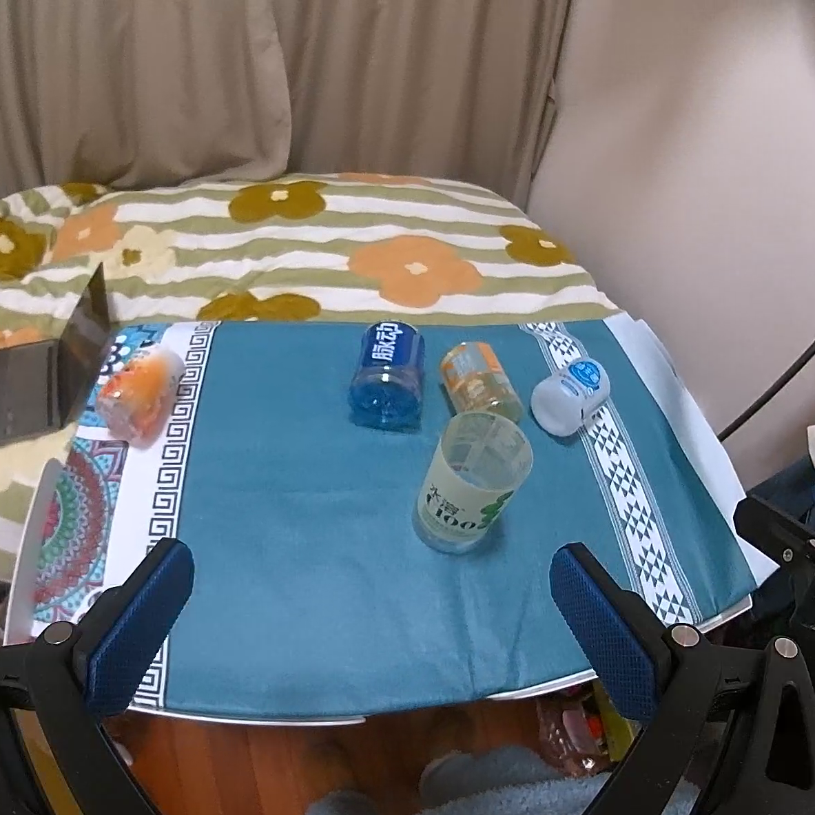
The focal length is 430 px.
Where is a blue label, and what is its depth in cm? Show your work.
Position in the image: (390, 340)
Opposite edges: (362, 344), (415, 342)
Size in pixels = sqrt((415 - 362)^2 + (344 - 342)^2) = 53 px
True size: about 4.8 cm
Distance from the camera = focal length * true size / size in pixels = 430 * 4.8 / 53 = 38.9 cm
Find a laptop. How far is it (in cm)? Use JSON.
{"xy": [30, 390], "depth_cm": 59.2}
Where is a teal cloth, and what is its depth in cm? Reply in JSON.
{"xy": [317, 610], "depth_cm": 28.7}
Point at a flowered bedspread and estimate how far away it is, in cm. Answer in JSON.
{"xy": [336, 246], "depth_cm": 90.4}
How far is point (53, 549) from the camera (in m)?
0.268
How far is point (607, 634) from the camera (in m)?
0.076
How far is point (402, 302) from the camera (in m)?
0.816
